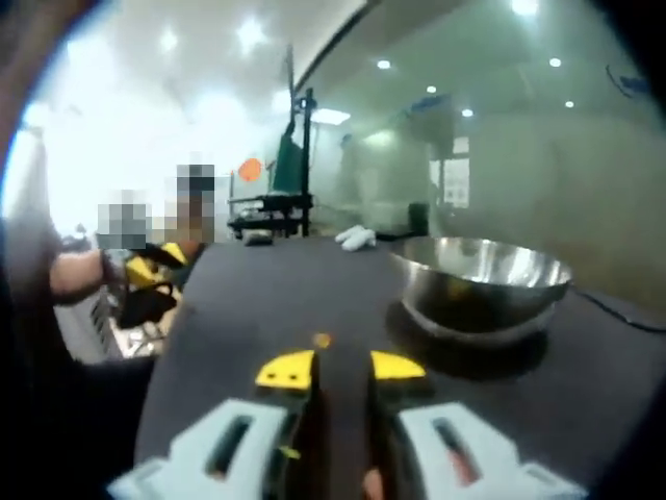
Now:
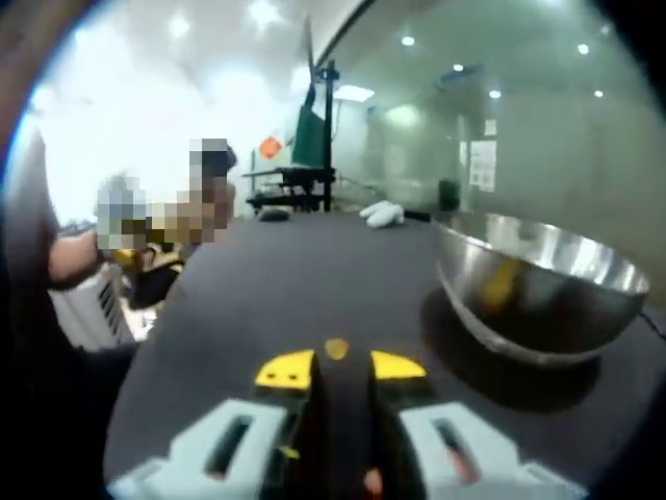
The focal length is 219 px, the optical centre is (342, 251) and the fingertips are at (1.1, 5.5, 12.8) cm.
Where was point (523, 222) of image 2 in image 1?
[466, 240]
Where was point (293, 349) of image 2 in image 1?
[294, 349]
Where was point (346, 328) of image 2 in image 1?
[329, 328]
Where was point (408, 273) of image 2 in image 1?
[377, 288]
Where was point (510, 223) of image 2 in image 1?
[454, 243]
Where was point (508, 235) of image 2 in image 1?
[451, 254]
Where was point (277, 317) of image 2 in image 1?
[274, 324]
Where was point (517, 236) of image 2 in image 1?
[461, 254]
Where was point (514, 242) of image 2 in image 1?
[458, 258]
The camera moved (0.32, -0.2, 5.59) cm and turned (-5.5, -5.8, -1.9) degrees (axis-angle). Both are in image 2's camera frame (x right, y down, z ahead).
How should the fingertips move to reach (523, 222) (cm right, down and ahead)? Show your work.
Match in image 1: (466, 240)
Lens distortion: too large to triangulate
Depth by eye ≈ 18.4 cm
Right of the camera ≈ 20.7 cm
Down from the camera ≈ -3.4 cm
Offset = (right, down, depth) − fingertips = (20.7, -3.4, 18.4) − (1.1, 5.5, 12.8) = (19.6, -8.9, 5.6) cm
Would closing now pinch that exact spot? no
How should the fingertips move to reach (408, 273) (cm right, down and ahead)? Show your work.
Match in image 1: (377, 288)
Lens distortion: small
Corrected for the turn = (377, 288) rotated by (5.5, 5.8, 1.9) degrees = (399, 269)
Shift in x = 399 − 408 = -9 px, too small to triangulate
Depth by eye ≈ 27.9 cm
Right of the camera ≈ 8.7 cm
Down from the camera ≈ 2.8 cm
Offset = (right, down, depth) − fingertips = (8.7, 2.8, 27.9) − (1.1, 5.5, 12.8) = (7.6, -2.7, 15.1) cm
Would closing now pinch that exact spot? no
